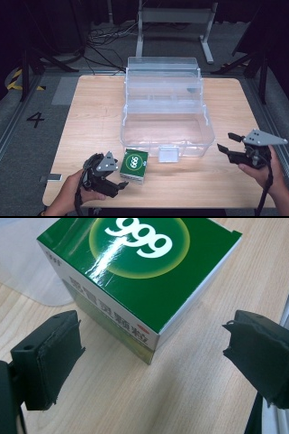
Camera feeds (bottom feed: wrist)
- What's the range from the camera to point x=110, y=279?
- 9.7 centimeters
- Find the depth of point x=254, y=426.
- 20.5 centimeters
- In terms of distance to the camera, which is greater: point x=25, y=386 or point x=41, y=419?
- point x=41, y=419
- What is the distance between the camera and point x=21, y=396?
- 7.0 centimeters
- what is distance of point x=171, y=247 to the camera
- 10.3 centimeters
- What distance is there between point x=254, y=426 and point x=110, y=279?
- 21.3 centimeters
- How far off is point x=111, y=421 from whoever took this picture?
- 14.2 centimeters
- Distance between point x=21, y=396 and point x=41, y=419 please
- 8.9 centimeters
